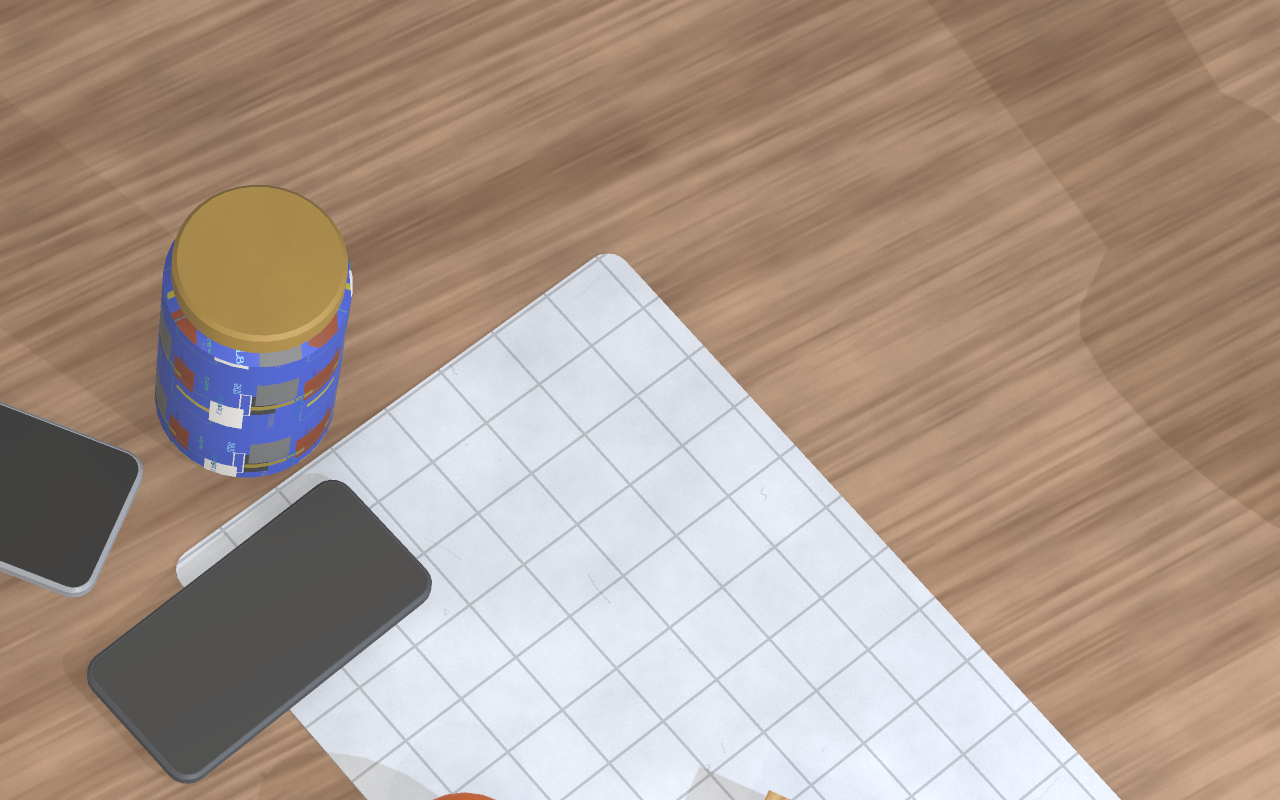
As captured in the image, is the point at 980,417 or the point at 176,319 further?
the point at 980,417

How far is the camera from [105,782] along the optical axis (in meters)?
1.937

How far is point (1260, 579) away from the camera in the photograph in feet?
6.724

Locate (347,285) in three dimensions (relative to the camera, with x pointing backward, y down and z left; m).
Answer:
(-1.916, -0.049, 0.125)

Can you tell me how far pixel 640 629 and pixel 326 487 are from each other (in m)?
0.154

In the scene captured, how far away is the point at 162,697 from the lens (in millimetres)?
1947

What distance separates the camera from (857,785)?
77.94 inches

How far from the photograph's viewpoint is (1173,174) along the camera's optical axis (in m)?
2.135

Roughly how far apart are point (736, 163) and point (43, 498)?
0.368m

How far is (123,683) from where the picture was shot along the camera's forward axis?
194.7 centimetres

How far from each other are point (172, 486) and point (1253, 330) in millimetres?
512

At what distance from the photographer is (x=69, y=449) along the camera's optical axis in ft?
6.536

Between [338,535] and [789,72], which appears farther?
[789,72]

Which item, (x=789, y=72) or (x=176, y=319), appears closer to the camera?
(x=176, y=319)

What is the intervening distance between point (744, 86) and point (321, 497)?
0.300 m

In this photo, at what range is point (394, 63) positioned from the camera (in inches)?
82.92

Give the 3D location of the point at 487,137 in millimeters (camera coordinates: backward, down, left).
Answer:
(-2096, -123, 71)
